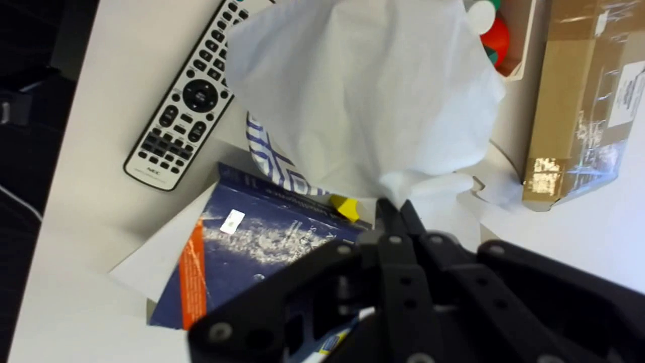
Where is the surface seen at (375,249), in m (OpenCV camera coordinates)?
(0.017, 0.023, 0.129)

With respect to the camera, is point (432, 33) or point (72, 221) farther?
point (72, 221)

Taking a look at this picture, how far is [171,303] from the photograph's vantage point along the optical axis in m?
0.389

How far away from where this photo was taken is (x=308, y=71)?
6.06 inches

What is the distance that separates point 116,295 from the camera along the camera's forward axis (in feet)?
1.354

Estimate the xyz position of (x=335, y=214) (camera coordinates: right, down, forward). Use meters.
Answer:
(0.012, 0.037, 0.429)

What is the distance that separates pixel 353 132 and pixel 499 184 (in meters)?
0.426

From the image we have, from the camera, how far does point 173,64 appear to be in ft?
1.082

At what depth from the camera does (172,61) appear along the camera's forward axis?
0.329 m

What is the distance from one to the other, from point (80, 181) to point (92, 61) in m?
0.114

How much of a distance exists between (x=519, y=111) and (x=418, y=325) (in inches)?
18.37

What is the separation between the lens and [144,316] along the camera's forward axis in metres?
0.437

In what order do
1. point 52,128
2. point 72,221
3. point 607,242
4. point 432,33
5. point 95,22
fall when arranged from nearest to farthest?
point 432,33
point 95,22
point 72,221
point 607,242
point 52,128

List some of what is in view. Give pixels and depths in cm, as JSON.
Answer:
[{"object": "white tissue", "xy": [372, 101], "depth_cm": 15.2}]

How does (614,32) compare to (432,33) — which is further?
(614,32)

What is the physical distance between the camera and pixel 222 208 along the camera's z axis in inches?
14.33

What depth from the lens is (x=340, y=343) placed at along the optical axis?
0.086m

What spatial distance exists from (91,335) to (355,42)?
45.8 cm
